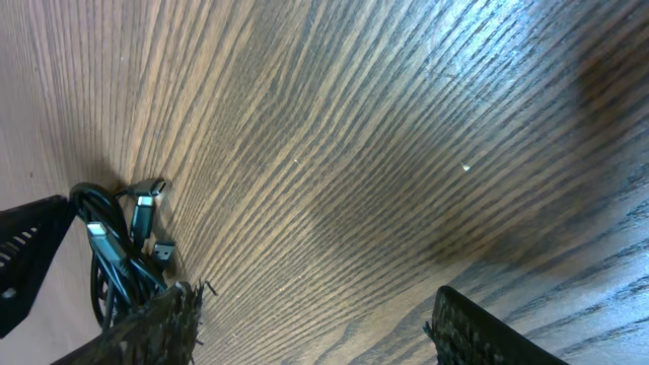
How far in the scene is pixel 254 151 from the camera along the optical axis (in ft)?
0.47

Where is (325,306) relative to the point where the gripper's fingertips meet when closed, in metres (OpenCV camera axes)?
(0.002, 0.024, 0.060)

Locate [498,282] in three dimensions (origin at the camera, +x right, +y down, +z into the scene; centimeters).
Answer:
(5.5, 3.2, 10.2)

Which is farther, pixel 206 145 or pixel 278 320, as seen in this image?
pixel 278 320

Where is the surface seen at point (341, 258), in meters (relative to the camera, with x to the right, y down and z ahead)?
(0.008, 0.032, 0.138)

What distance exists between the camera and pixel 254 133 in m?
0.14

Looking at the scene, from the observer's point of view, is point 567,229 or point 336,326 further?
point 336,326

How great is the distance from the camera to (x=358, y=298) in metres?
0.14

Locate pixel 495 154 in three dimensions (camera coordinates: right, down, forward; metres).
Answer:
(0.048, -0.007, 0.089)

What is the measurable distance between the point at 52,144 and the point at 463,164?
0.35m

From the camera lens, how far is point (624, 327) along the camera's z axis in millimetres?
87

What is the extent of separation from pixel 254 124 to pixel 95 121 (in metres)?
0.15

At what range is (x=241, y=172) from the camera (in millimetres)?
154

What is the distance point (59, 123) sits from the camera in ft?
0.87

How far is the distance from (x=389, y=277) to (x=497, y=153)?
62mm

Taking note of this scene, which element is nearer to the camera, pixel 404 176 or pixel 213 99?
pixel 404 176

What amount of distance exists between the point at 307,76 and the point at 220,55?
0.145 feet

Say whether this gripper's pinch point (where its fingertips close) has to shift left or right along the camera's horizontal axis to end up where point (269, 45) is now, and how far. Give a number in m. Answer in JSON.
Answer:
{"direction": "left", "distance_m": 0.019}

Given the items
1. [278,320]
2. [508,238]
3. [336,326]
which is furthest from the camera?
[278,320]

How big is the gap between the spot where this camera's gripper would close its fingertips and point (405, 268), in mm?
41

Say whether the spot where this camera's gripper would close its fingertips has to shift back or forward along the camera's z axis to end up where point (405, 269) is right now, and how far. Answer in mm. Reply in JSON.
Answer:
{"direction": "forward", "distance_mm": 26}

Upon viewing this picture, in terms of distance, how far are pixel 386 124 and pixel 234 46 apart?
2.71 inches

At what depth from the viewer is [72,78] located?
0.22m

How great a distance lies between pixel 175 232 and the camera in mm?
216

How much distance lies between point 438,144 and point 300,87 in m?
0.05

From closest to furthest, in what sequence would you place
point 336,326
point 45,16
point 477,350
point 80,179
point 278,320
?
point 477,350 < point 336,326 < point 278,320 < point 45,16 < point 80,179

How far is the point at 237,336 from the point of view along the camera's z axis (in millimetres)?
220
